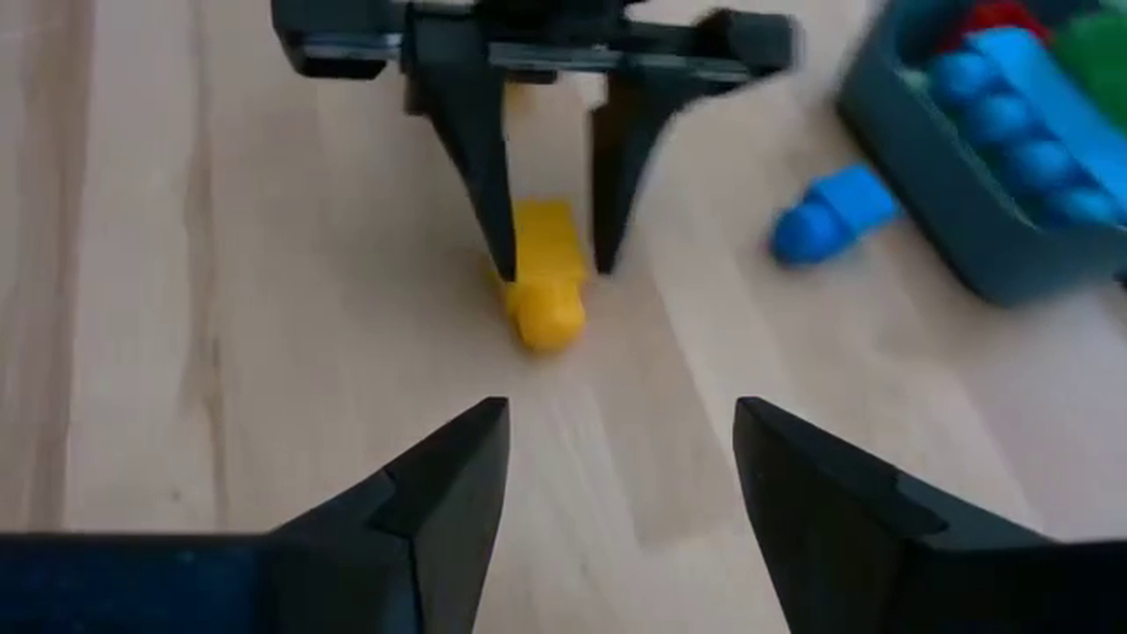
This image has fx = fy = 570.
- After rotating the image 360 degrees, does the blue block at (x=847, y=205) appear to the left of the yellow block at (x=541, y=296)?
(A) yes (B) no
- (B)
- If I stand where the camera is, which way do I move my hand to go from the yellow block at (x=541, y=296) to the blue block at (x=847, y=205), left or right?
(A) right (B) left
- (A)
